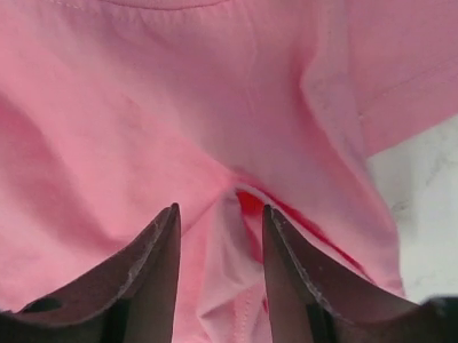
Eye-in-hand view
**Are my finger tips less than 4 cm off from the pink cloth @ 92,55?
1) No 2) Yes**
1

